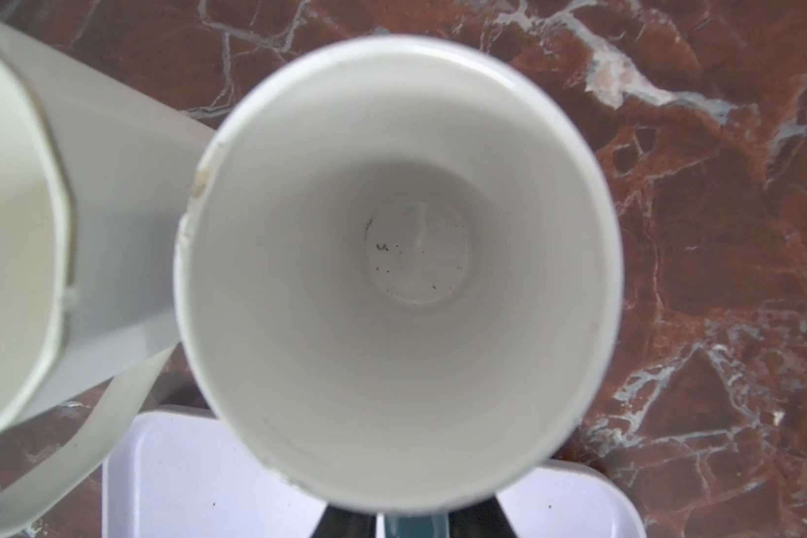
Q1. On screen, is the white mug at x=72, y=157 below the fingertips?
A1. No.

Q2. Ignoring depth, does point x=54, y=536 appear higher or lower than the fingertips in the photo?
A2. Lower.

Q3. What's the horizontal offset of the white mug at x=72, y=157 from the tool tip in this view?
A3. 0.058 metres to the left.

